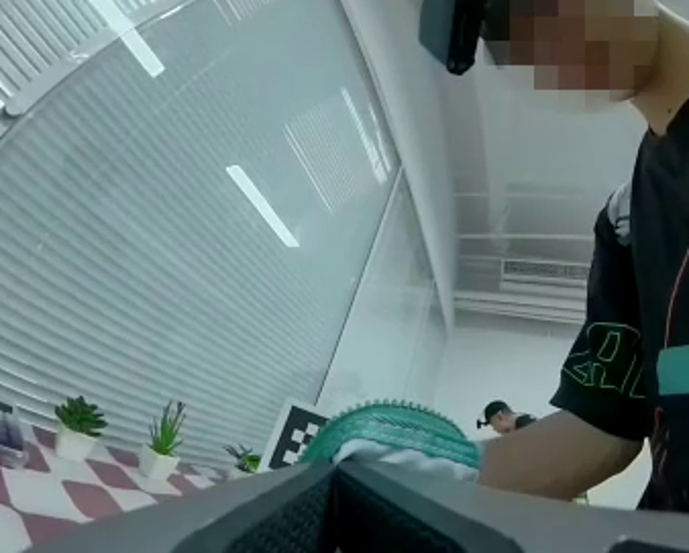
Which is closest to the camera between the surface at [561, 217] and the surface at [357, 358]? the surface at [357, 358]
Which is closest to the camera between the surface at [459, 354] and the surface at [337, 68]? the surface at [337, 68]
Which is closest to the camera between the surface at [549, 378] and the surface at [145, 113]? the surface at [145, 113]
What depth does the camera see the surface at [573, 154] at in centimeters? 207 centimetres
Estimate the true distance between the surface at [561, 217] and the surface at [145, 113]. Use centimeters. 315 centimetres
